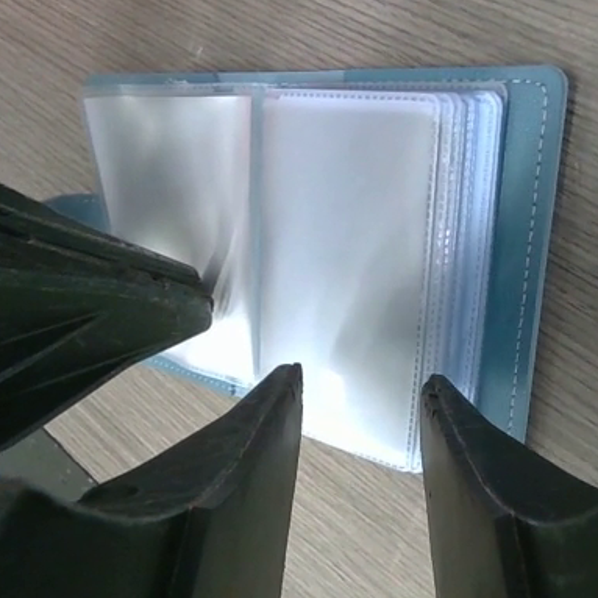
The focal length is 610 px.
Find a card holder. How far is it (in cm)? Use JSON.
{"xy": [333, 199], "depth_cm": 15.2}
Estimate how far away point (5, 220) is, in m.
0.150
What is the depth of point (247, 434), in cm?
10.0
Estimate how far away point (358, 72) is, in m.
0.158
